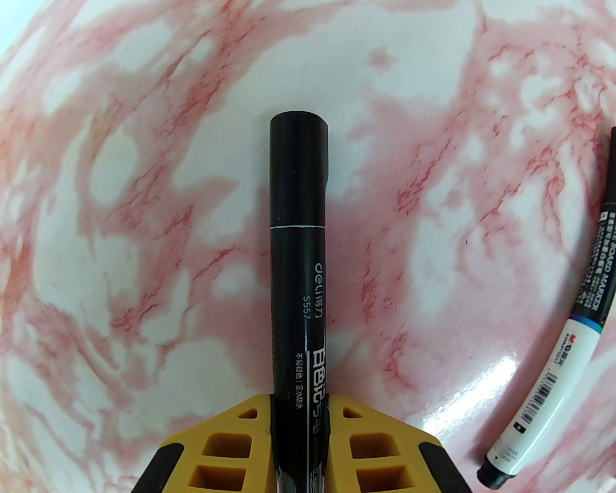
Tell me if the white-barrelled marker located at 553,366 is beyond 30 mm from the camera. yes
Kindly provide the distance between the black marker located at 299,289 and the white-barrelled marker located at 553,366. 87 mm
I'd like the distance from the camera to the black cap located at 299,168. 80 mm
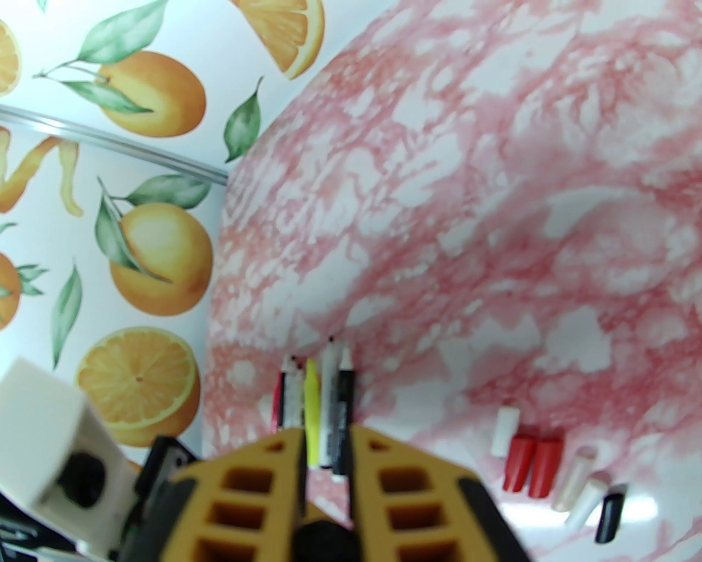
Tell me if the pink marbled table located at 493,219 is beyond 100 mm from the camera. yes
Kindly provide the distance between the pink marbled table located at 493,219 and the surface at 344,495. 285 mm
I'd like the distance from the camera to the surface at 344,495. 302 mm
